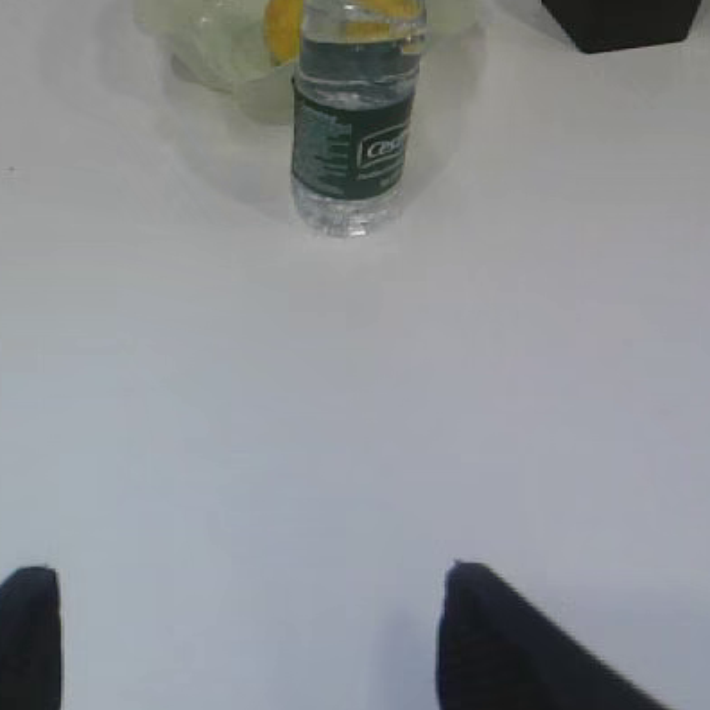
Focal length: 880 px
Prompt: How far in the gripper's pointing direction does the bottle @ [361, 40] lie beyond the fingertips?
Response: Estimated 32.8 centimeters.

Prompt: The bottle, left or right of the fingertips, and how much?
Response: 5.3 centimeters to the right, approximately.

Prompt: Am I supposed to move up or down in my camera frame to point at the bottle?
Response: Go up to aim at the bottle.

